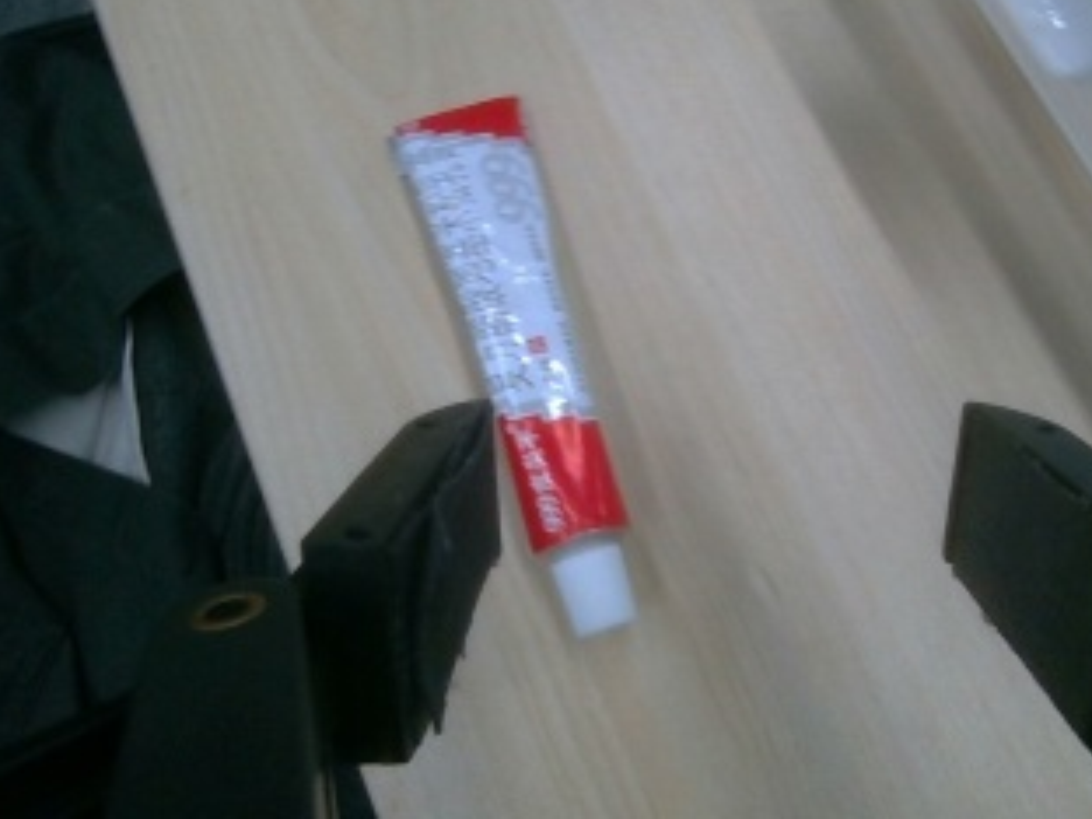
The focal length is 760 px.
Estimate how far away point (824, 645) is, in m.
0.166
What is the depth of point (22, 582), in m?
0.230
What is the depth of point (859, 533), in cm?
17.2
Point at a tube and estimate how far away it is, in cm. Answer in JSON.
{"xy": [509, 355], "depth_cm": 16.1}
